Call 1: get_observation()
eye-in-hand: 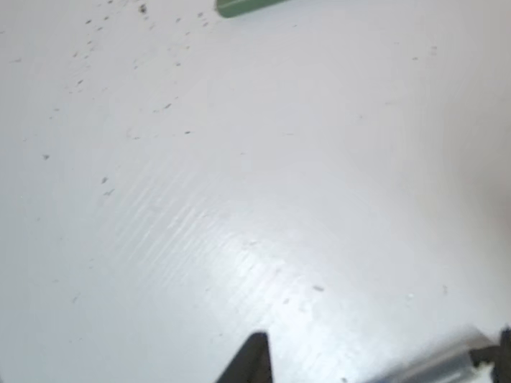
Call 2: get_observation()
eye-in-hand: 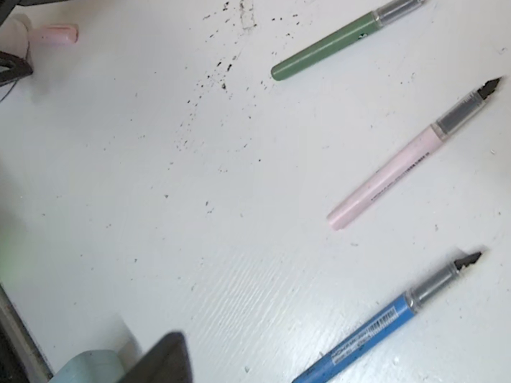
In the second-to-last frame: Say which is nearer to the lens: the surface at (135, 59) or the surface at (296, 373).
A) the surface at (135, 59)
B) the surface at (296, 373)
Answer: B)
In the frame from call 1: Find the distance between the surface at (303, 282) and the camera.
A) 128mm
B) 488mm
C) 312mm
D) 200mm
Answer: D)
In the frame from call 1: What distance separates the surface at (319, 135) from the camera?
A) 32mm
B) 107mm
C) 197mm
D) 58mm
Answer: C)
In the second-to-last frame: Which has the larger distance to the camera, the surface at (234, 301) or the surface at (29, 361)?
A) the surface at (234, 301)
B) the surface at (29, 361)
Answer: B)
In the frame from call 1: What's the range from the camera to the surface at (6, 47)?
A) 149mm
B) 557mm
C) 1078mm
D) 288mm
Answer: D)
